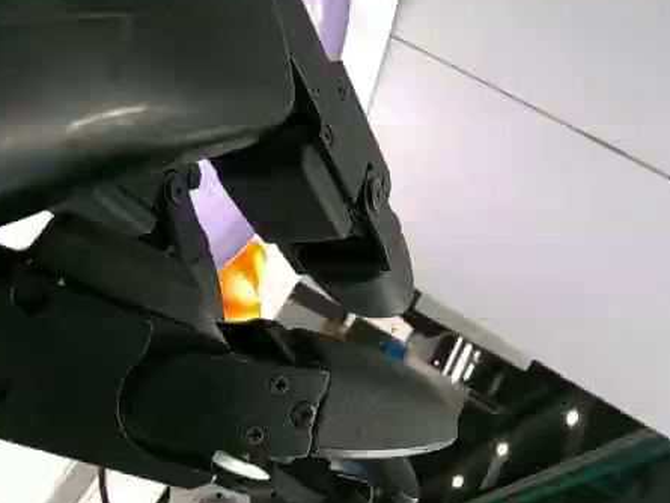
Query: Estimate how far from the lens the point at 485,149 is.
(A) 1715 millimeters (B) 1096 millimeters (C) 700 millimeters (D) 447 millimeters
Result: (C) 700 millimeters
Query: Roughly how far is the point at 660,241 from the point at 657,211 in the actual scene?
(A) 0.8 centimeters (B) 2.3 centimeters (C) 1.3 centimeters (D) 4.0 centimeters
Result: (D) 4.0 centimeters
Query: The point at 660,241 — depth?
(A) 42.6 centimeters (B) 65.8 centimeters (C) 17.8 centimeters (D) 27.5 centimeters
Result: (B) 65.8 centimeters
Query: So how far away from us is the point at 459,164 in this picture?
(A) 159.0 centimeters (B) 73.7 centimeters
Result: (B) 73.7 centimeters
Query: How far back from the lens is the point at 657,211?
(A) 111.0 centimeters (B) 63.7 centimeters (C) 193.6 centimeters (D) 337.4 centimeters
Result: (B) 63.7 centimeters
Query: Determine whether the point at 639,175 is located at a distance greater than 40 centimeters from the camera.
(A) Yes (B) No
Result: (A) Yes
